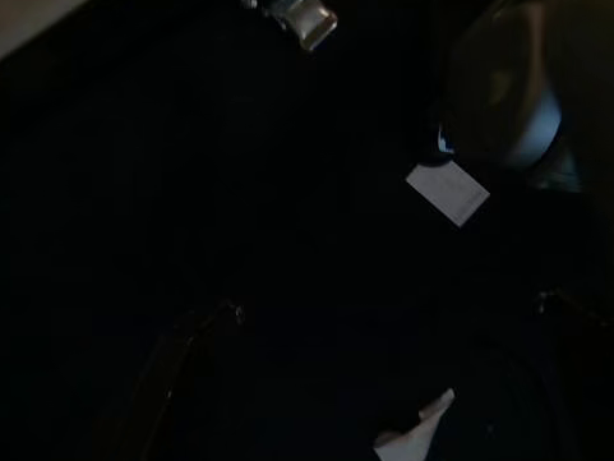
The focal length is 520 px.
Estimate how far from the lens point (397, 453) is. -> 703 mm.
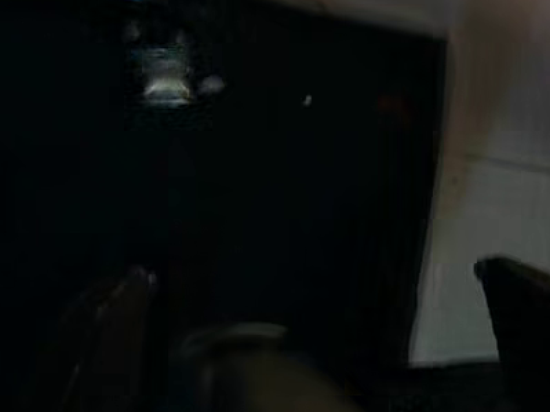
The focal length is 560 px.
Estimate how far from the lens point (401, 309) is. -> 608 mm.
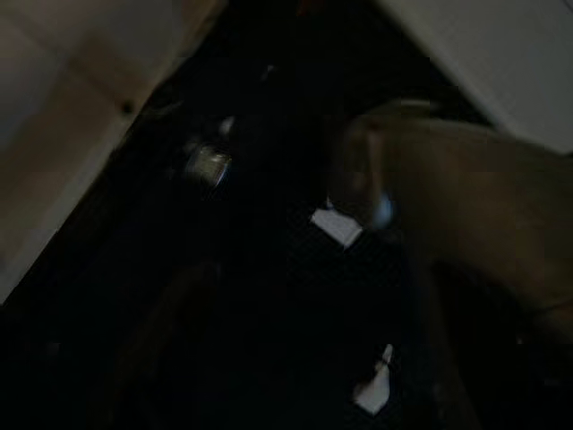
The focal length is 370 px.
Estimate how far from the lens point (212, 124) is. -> 454 mm.
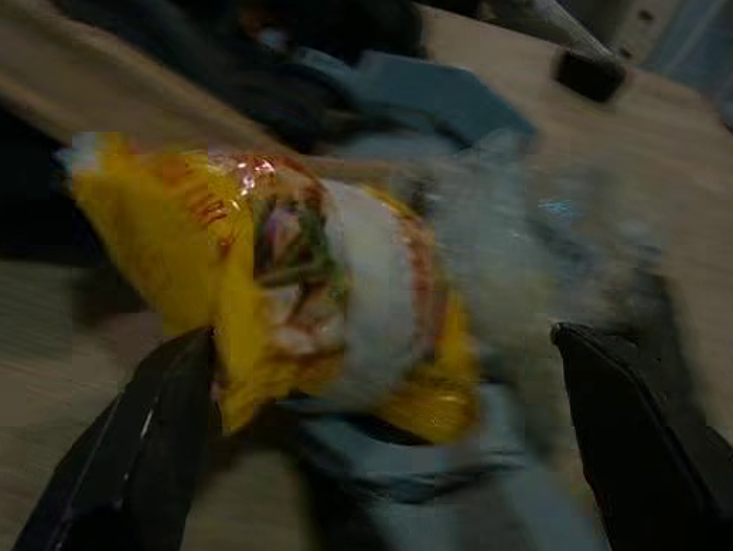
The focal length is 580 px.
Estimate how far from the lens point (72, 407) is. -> 154 mm.
